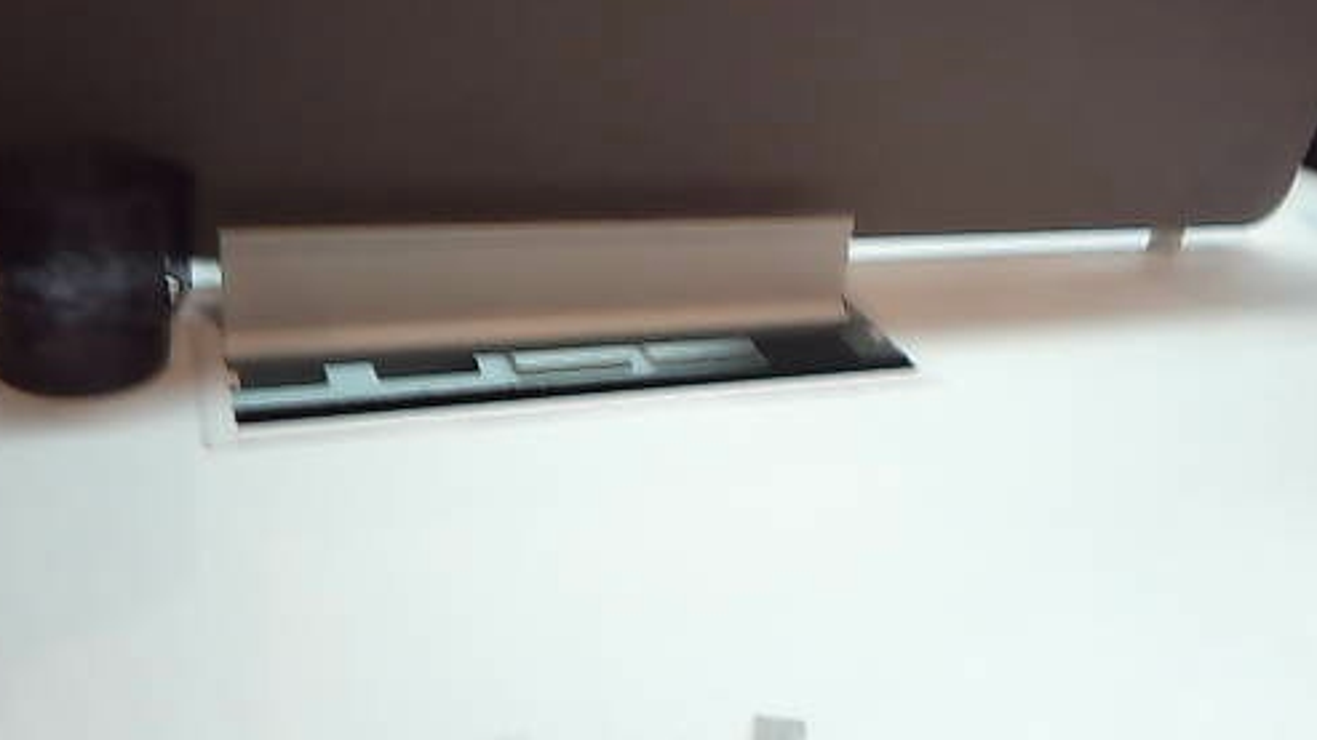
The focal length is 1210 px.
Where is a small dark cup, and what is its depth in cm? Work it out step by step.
Location: (81, 265)
Opposite edges: (84, 142), (84, 396)
Span in the image = 396 - 142 = 254 px
Real span ≈ 11.7 cm
Depth = focal length * real span / span in the image = 1210 * 11.7 / 254 = 55.7 cm
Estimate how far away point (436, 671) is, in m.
0.44
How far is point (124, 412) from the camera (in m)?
0.55
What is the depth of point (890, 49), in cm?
74.5
